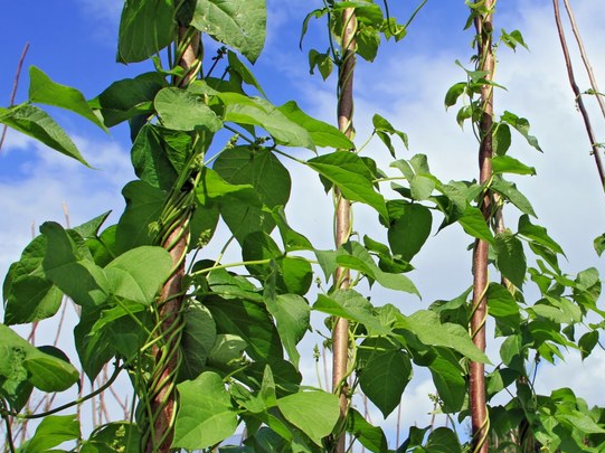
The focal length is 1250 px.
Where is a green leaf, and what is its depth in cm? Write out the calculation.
Location: (265, 119)
Edge pixels: (219, 95), (315, 147)
Size in the image = sqrt((315 - 219)^2 + (147 - 95)^2) = 109 px
True size ≈ 10.9 cm
Distance = focal length * true size / size in the image = 1250 * 10.9 / 109 = 125.0 cm
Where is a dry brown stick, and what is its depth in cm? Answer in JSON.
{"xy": [169, 324], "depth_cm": 129.1}
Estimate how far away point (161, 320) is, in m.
1.258
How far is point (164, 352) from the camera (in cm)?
126.2
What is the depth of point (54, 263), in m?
1.129
